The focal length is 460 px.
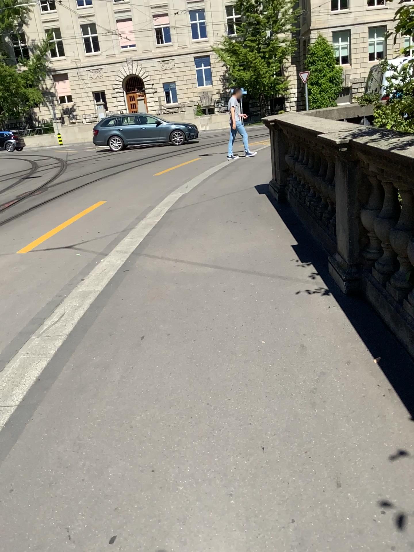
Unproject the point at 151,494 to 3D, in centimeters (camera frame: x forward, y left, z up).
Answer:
(179, 22, -86)

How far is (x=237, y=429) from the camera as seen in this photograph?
2078 millimetres

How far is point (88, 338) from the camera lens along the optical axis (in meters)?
3.07

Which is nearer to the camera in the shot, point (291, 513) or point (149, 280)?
point (291, 513)

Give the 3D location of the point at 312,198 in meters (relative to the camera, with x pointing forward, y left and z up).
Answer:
(4.78, -1.09, 0.79)

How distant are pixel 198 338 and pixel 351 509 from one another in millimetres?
1471

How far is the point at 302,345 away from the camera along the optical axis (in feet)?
8.73

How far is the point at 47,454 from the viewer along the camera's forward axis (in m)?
2.09

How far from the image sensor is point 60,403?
8.05 feet

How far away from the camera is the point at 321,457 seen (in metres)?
1.85

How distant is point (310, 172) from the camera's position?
4672mm

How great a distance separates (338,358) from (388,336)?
14.0 inches

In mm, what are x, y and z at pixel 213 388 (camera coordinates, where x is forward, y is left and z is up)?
(2398, -29, -594)

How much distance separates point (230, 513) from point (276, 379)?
843 mm

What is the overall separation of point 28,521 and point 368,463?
1.33 m

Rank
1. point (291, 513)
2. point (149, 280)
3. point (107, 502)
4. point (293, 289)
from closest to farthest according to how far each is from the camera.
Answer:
point (291, 513) < point (107, 502) < point (293, 289) < point (149, 280)

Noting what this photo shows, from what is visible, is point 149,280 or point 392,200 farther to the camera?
point 149,280

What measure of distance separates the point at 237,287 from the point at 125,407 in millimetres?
1550

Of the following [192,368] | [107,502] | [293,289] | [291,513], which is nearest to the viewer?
[291,513]

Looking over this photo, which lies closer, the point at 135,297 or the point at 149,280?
the point at 135,297

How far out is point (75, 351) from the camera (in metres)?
2.93

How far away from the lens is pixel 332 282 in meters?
3.31

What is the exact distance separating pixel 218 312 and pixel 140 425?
1184mm
